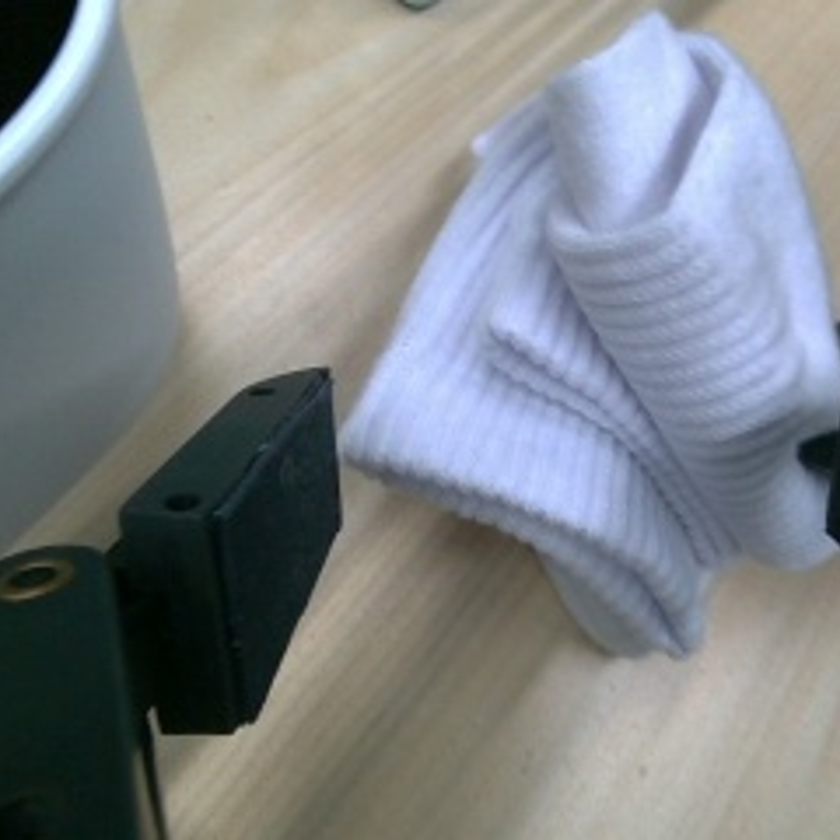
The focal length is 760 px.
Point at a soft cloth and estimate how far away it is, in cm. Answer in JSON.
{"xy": [603, 386], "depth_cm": 11.1}
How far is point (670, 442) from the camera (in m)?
0.12
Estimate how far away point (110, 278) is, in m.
0.09
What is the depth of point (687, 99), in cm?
9.8
